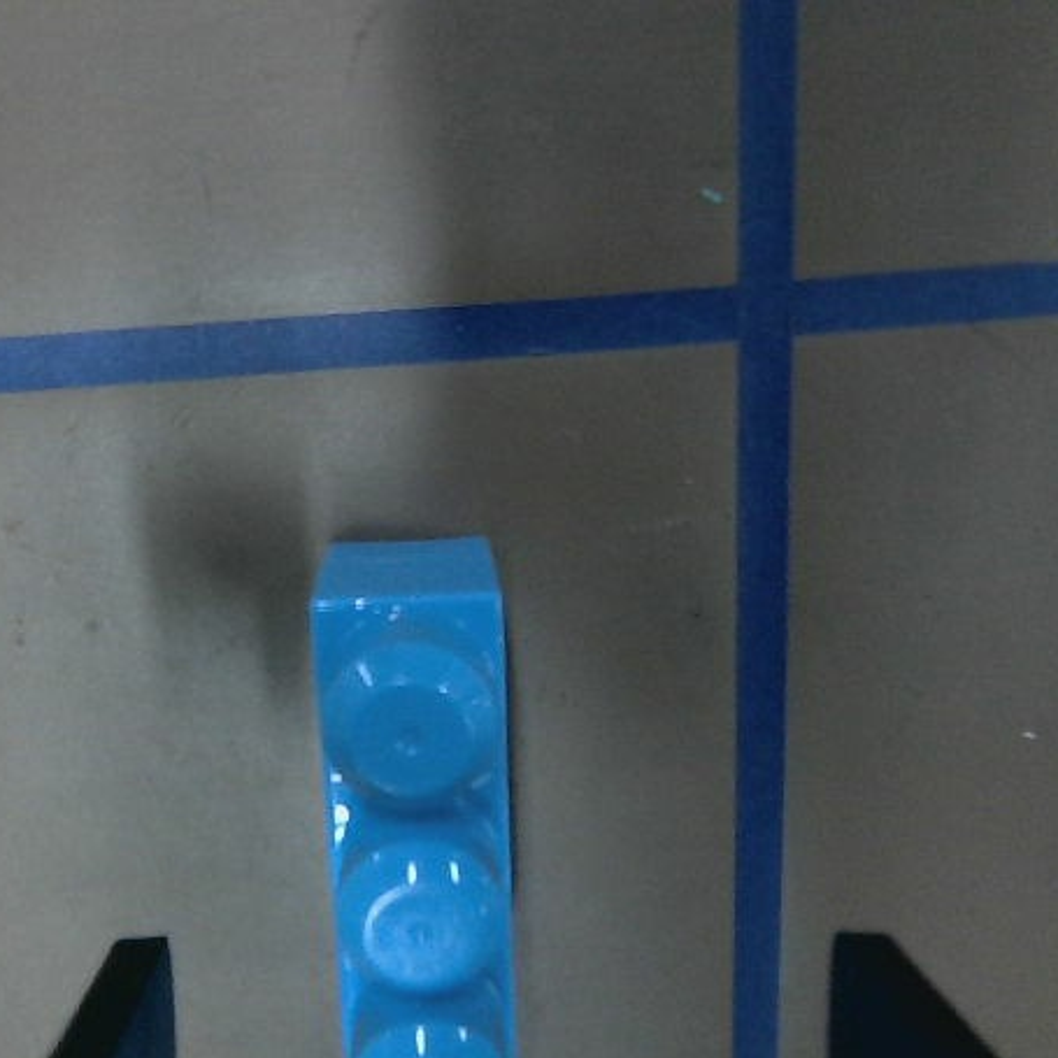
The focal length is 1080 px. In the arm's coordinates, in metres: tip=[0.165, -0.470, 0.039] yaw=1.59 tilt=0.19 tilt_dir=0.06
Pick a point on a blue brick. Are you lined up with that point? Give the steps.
Blue brick: at (408, 615)
Where the gripper would land: (500, 904)
Offset right in the picture: about -0.014 m
Offset up in the picture: about 0.044 m
Picture right, in the arm's axes = (cos(yaw), sin(yaw)) = (cos(1.59), sin(1.59)) = (-0.019, 1.000)
Picture up, in the arm's axes = (-sin(yaw), cos(yaw)) = (-1.000, -0.019)
Move = offset right * picture right + offset up * picture up = -0.014 * (-0.019, 1.000) + 0.044 * (-1.000, -0.019) = (-0.044, -0.015) m
New position = tip + move = (0.165, -0.470) + (-0.044, -0.015) = (0.121, -0.485) m
Distance to move = sqrt((-0.044)^2 + (-0.015)^2) = 0.046 m
Lined up (within 0.02 m)? 0.046 >= 0.02, so no
